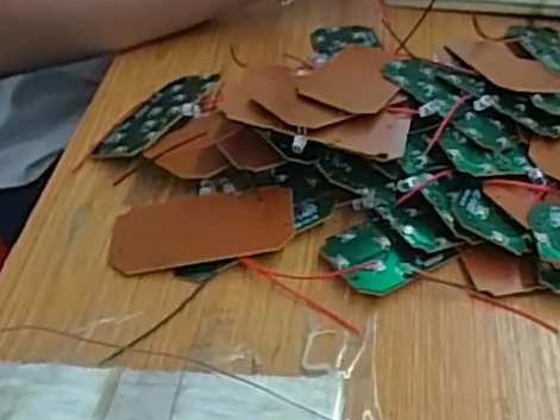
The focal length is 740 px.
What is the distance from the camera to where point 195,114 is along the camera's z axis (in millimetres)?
368

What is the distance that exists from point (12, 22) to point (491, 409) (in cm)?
30.1

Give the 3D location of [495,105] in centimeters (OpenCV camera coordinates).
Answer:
(10.5, -5.1, 34.6)

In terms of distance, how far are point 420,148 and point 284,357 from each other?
11.5 centimetres

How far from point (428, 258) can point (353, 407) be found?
74mm

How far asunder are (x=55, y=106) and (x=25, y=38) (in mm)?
207

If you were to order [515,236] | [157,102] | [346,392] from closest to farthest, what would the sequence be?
[346,392], [515,236], [157,102]

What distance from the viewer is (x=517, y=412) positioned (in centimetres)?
25.6

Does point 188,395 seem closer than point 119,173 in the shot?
Yes

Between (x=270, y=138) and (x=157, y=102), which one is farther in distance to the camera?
(x=157, y=102)

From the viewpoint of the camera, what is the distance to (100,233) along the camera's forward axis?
1.106 ft

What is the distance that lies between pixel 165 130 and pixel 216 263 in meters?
0.081

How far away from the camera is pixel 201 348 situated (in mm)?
282

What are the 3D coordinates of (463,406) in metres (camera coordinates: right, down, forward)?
(0.066, 0.071, 0.260)

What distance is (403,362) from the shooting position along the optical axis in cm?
27.5

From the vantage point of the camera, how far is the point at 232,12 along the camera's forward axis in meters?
0.446

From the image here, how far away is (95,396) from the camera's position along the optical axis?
0.880ft

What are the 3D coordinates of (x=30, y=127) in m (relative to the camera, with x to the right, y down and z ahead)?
(-0.185, -0.063, 0.609)

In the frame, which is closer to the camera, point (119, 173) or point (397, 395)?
point (397, 395)

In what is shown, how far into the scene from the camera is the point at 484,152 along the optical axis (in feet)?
1.060

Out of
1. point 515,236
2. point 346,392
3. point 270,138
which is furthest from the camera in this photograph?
point 270,138

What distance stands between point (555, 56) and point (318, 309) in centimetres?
22.8

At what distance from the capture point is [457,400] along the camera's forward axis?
262 mm
